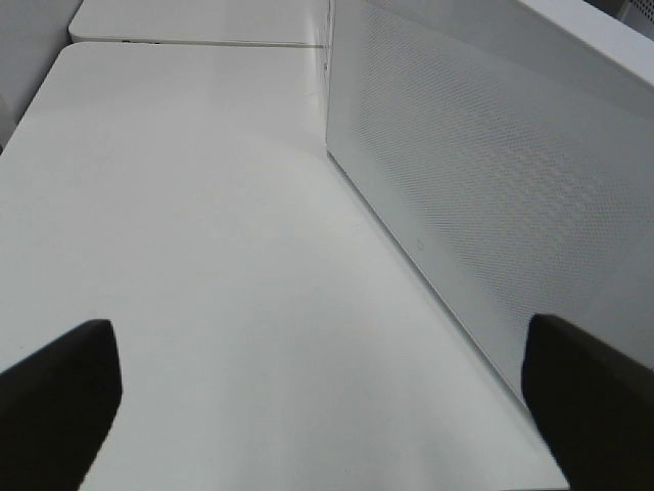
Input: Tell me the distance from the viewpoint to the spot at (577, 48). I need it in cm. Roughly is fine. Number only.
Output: 23
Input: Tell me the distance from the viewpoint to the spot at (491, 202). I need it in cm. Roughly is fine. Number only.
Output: 32
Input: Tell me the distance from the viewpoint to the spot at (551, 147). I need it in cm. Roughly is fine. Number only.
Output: 26
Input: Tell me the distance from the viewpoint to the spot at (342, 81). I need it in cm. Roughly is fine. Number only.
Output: 45
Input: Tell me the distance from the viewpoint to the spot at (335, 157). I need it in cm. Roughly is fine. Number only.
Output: 52
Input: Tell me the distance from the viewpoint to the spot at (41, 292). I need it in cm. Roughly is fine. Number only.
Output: 41
